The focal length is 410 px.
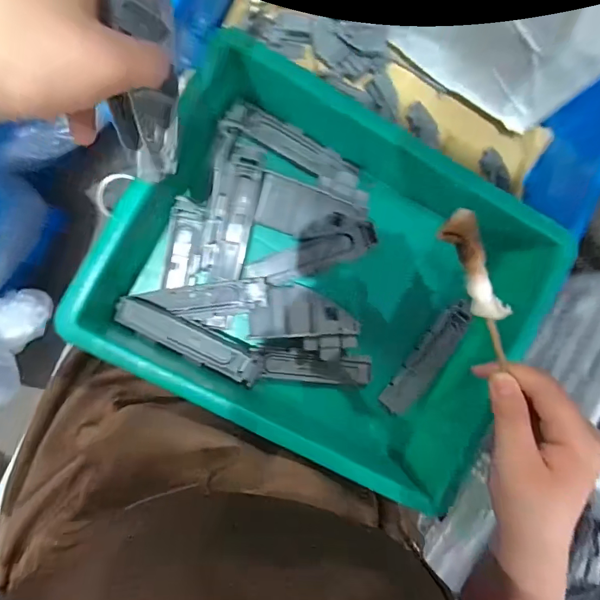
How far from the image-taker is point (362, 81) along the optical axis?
0.844 m

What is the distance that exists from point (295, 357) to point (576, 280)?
0.691 meters

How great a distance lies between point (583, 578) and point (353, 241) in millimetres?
894

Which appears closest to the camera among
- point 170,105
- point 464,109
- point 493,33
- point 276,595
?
point 276,595

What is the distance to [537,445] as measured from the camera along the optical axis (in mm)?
262

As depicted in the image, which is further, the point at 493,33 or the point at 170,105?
the point at 493,33

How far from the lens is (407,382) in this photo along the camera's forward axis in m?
0.398

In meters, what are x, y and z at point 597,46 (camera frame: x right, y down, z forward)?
(0.469, -0.399, 0.643)

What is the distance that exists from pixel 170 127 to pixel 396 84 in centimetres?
76.9

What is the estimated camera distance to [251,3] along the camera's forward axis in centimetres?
79.8

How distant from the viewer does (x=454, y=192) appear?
34.5cm

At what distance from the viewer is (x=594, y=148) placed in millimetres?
722

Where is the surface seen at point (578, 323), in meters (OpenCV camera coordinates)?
(0.509, 0.043, 0.747)

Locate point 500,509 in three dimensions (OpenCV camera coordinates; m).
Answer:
(0.133, 0.138, 0.269)

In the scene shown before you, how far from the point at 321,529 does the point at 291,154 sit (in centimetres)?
31.9

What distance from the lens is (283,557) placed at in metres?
0.278

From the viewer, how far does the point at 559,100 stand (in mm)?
748

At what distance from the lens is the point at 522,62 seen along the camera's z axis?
72.6 centimetres

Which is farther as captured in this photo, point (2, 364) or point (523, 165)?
point (523, 165)

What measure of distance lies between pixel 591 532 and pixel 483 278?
33.90 inches

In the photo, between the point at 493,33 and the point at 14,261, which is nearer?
the point at 14,261

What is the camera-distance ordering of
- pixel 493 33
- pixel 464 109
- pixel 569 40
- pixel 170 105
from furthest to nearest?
pixel 464 109 > pixel 493 33 > pixel 569 40 > pixel 170 105

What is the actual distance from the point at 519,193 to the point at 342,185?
686 millimetres
